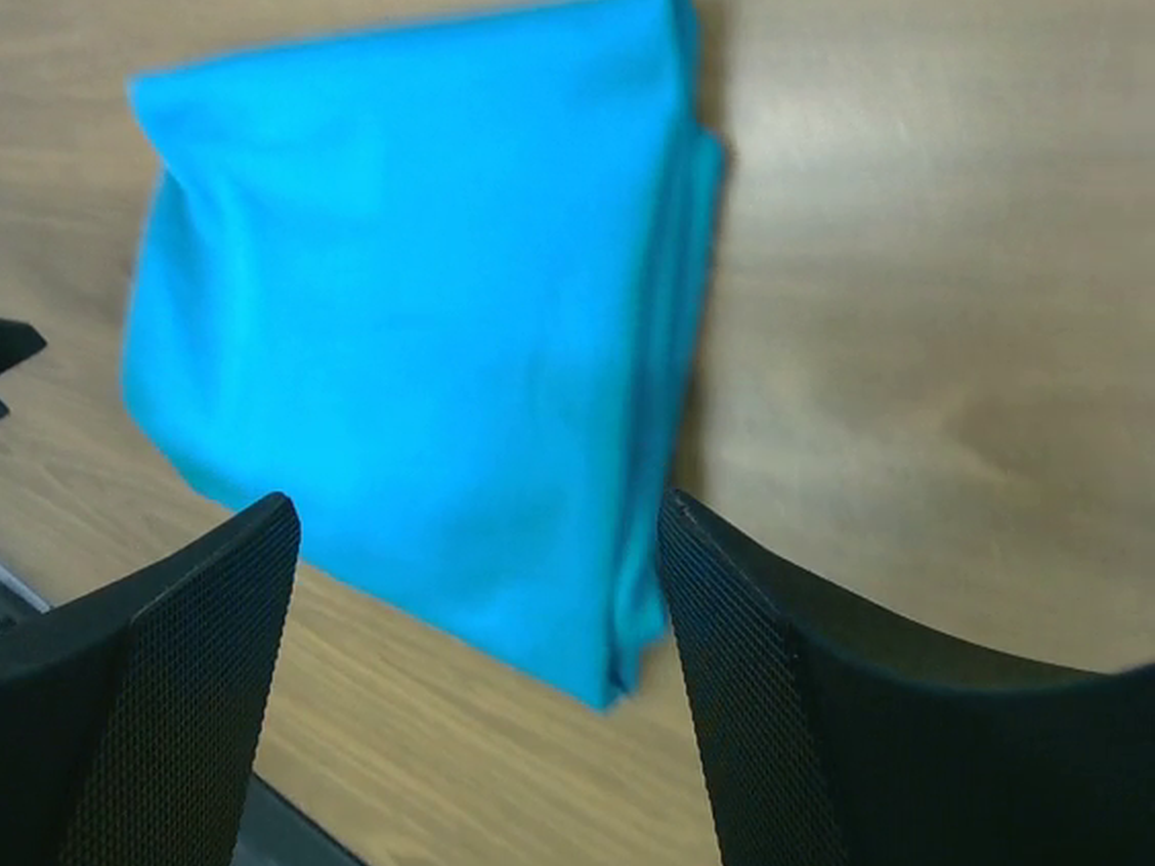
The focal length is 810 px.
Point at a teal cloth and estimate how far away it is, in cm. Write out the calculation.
Pixel: (420, 289)
Endpoints: (411, 613), (429, 24)
Span in pixels = √((429 - 411)² + (613 - 24)²) = 589 px
True span ≈ 18.2 cm
Distance = focal length · true span / span in pixels = 810 · 18.2 / 589 = 25.0 cm
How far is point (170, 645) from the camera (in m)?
0.096
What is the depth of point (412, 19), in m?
0.259
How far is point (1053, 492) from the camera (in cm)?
17.2
